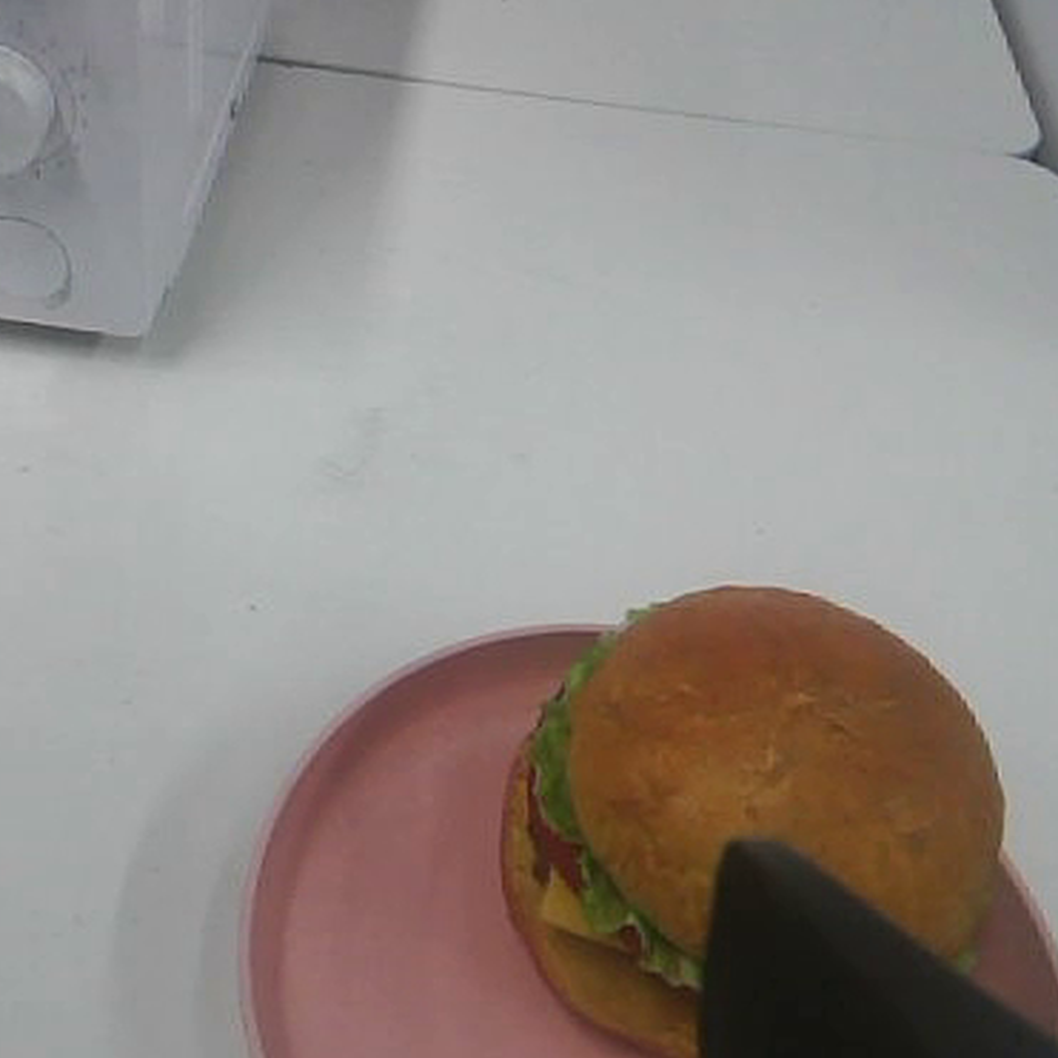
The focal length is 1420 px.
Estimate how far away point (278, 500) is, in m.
0.494
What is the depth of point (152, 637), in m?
0.449
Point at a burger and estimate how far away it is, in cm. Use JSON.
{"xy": [748, 814], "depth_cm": 28.9}
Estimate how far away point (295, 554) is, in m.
0.476
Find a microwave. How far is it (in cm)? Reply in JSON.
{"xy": [18, 101], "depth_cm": 44.6}
